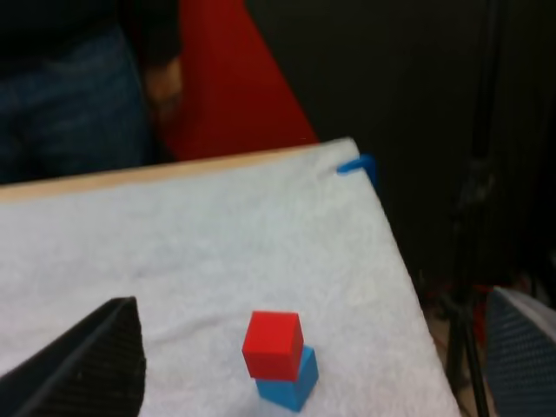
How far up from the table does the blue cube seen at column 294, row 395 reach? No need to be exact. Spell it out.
Four centimetres
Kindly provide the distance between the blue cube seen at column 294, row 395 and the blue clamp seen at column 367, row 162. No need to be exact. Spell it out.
Thirty-eight centimetres
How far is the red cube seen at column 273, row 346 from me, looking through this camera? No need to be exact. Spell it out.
Forty-two centimetres
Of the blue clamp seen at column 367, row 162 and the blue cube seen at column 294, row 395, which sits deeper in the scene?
The blue clamp
